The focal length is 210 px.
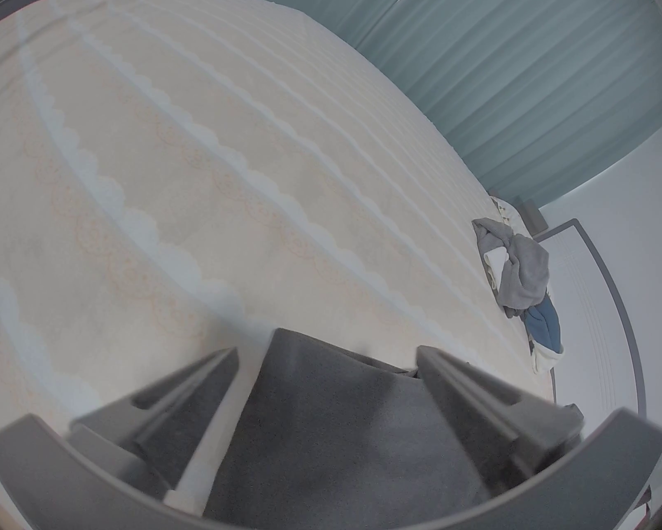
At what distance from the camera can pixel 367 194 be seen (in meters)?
0.207

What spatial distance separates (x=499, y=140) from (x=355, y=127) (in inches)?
56.29

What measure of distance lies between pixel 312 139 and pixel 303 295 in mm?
155

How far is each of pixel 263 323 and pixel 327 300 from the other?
4.4 centimetres

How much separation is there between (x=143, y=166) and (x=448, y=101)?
151.7cm

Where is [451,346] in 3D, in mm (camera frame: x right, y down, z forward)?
(128, 88, 204)

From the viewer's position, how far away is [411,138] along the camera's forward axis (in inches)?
16.99

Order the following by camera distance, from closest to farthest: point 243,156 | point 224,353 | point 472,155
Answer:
point 224,353, point 243,156, point 472,155

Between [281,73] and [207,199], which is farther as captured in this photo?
[281,73]

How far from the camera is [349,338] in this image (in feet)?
0.440

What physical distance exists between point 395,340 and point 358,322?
0.128 feet

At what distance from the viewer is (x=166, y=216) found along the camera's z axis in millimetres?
91

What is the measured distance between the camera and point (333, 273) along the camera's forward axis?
0.476 feet

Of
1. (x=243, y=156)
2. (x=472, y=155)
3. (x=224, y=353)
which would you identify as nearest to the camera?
(x=224, y=353)

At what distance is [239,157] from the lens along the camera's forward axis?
132mm

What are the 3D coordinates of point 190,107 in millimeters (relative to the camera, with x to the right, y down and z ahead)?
(-108, -119, 119)

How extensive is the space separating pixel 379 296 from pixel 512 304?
0.362 metres

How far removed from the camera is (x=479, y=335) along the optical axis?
0.260 meters

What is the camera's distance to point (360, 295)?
15.3cm

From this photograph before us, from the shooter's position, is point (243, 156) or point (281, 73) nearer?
point (243, 156)

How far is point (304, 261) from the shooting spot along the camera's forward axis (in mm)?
135

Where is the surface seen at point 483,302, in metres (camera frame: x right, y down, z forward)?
(0.254, 0.067, 0.310)

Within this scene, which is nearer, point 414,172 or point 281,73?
point 281,73
